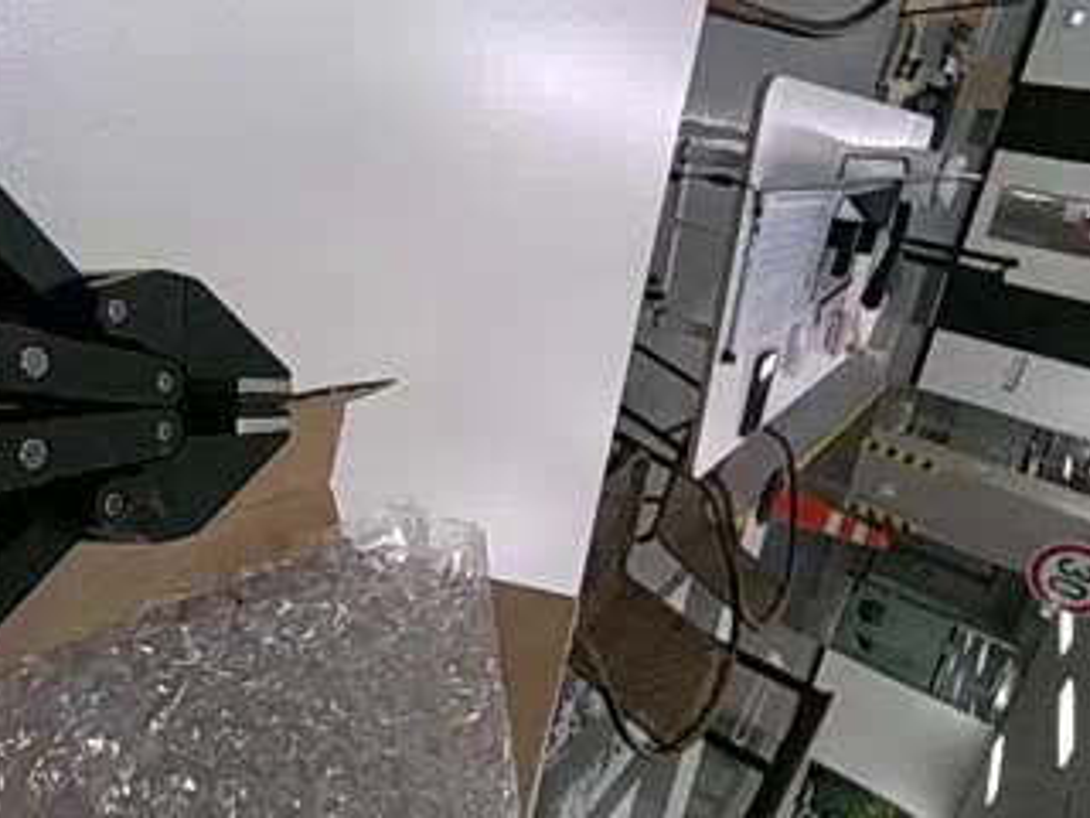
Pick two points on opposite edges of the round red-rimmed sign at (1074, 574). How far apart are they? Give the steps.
Physical size: about 43.2 cm
Edges: (1074, 543), (1074, 615)
Size in the image = 615 - 543 = 72 px
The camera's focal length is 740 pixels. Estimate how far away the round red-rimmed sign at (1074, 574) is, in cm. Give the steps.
Depth = focal length * physical size / size in the image = 740 * 43.2 / 72 = 444.0 cm
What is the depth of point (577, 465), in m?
0.57
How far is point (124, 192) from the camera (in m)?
0.24
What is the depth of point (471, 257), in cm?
39.3
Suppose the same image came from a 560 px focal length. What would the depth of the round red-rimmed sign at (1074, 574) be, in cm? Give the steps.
Depth = focal length * physical size / size in the image = 560 * 43.2 / 72 = 336.0 cm
